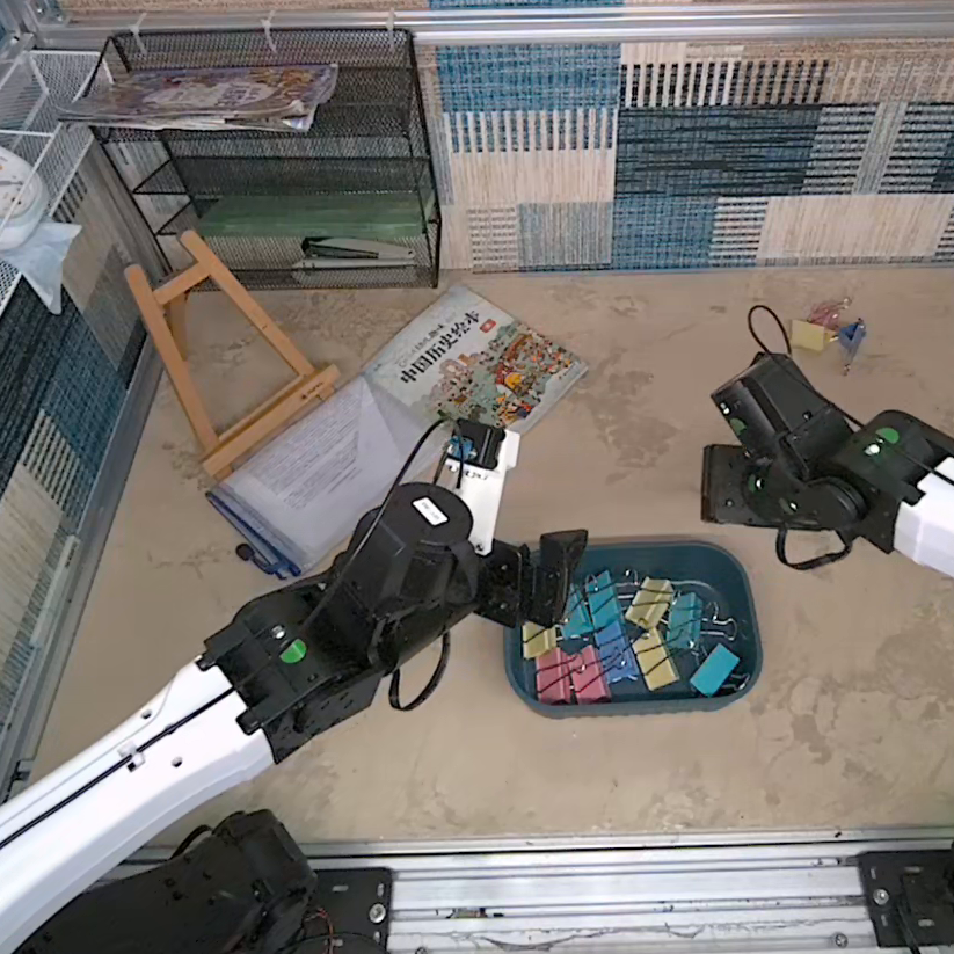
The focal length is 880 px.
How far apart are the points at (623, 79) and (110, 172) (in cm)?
63.8
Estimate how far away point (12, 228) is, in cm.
75.3
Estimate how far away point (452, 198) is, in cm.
116.4
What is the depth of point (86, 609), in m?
0.936
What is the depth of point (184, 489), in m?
1.028
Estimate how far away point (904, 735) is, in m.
0.841
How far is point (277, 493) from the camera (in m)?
1.005
